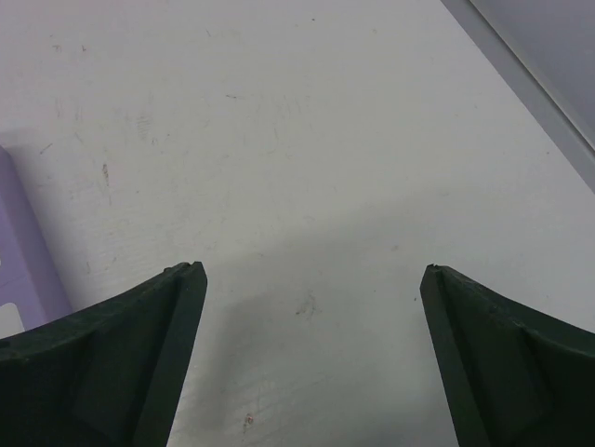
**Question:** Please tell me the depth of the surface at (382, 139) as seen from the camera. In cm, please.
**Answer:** 24.5 cm.

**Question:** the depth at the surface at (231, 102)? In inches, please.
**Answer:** 10.1 in.

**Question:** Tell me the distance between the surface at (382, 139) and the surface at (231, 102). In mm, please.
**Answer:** 97 mm.

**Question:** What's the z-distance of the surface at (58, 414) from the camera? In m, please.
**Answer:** 0.072 m.

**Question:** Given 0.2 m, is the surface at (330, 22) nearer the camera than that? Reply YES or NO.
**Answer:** NO.

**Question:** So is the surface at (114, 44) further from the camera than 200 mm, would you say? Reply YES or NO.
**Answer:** YES.

